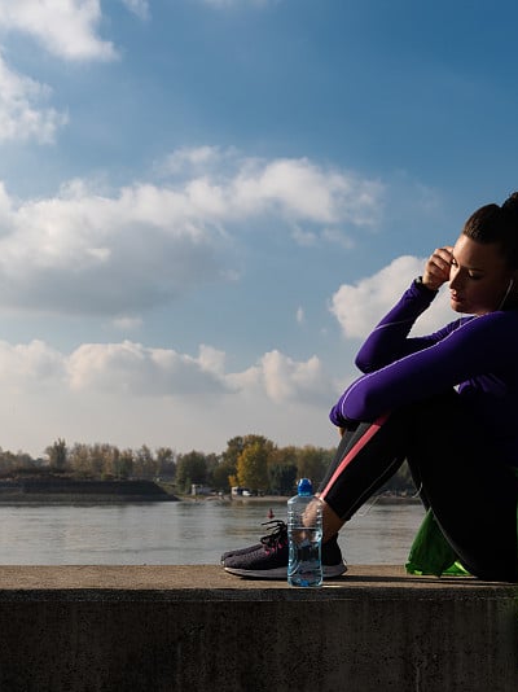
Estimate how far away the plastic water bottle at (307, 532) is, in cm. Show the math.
Endpoints: (305, 478), (304, 587)
True size ≈ 29.0 cm
Size in the image = √((305 − 304)² + (587 − 478)²) = 109 px
Focal length ≈ 950 px
Distance from the camera = focal length × true size / size in the image = 950 × 29.0 / 109 = 252.8 cm
